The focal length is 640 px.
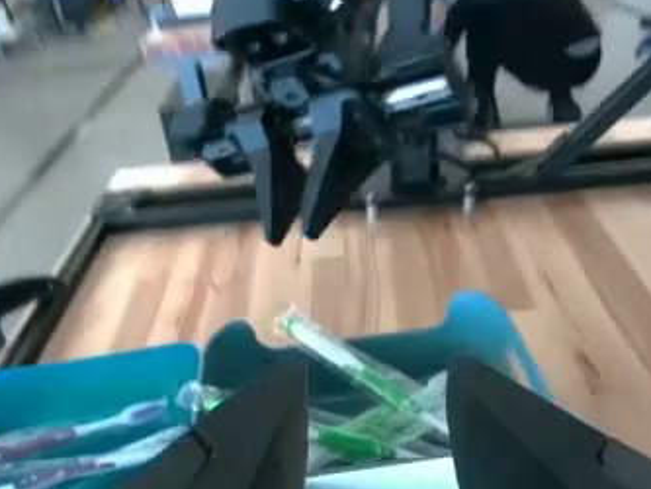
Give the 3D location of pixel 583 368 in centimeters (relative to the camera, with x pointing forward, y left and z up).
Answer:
(47.8, -19.7, -9.5)

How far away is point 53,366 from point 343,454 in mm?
219

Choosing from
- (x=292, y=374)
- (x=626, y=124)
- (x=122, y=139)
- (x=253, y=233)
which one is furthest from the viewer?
(x=122, y=139)

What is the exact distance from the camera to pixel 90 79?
4.557 meters

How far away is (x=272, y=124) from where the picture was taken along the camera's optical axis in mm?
382

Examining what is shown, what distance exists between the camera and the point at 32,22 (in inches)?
215.80

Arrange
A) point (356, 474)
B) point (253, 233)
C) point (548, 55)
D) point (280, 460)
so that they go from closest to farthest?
point (280, 460) < point (356, 474) < point (253, 233) < point (548, 55)

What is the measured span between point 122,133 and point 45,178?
0.547 meters

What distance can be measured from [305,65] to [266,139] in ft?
0.155

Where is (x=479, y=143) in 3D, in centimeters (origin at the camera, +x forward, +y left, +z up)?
(78.5, -18.9, 12.2)

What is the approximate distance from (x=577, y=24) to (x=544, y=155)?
125.1cm

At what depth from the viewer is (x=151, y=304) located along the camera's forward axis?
61.5 centimetres

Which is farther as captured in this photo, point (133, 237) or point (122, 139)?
point (122, 139)

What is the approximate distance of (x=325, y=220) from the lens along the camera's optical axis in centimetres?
34.7

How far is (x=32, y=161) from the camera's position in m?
3.388

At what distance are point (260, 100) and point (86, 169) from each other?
3.082 m

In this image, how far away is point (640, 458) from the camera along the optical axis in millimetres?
69

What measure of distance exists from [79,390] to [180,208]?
1.110ft

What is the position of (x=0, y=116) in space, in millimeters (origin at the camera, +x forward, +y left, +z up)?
(4096, 2089, 821)

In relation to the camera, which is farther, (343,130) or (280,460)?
(343,130)

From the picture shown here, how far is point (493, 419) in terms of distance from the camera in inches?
3.24

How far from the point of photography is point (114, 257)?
0.702 m
